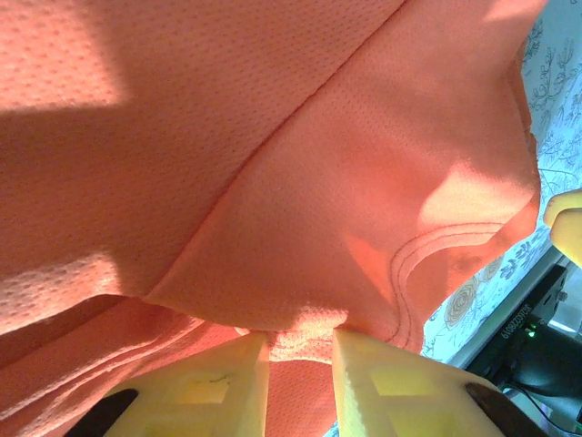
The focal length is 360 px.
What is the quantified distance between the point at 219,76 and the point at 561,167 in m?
0.292

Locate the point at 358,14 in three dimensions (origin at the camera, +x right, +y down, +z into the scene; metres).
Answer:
(0.016, -0.052, 0.089)

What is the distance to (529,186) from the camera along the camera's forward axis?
0.143 metres

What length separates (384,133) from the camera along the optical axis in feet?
0.353

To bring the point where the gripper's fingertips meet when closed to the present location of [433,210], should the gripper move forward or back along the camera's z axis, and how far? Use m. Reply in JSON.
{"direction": "forward", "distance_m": 0.039}

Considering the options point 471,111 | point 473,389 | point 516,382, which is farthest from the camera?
point 516,382

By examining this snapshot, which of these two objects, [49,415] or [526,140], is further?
[526,140]

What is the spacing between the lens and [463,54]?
0.115m

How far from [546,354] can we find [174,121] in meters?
0.346

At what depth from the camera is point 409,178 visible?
12.0 cm

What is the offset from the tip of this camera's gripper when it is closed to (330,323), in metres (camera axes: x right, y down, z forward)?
(0.008, -0.006, 0.003)

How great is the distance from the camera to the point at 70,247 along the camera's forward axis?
0.226 ft

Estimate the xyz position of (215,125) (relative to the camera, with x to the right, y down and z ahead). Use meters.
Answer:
(-0.018, -0.021, 0.079)

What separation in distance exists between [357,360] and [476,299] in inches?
8.11

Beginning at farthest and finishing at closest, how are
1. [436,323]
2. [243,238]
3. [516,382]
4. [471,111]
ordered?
[516,382] > [436,323] > [471,111] > [243,238]

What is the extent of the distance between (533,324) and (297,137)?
32.7 cm

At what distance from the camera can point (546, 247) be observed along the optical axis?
1.031 ft

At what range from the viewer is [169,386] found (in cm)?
6.8

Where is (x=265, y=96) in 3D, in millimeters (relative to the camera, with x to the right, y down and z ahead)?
(-7, -29, 83)

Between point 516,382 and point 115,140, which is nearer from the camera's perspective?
point 115,140

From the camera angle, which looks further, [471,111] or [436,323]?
[436,323]

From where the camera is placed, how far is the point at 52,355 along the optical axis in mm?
75

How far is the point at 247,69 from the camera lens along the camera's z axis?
7.9cm

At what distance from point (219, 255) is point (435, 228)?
0.091 meters

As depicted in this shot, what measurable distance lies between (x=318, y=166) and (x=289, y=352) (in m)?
0.053

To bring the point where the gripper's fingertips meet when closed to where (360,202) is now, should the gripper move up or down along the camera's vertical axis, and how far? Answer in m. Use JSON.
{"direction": "up", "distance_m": 0.040}

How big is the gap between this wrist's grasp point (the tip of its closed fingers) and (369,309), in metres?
0.025
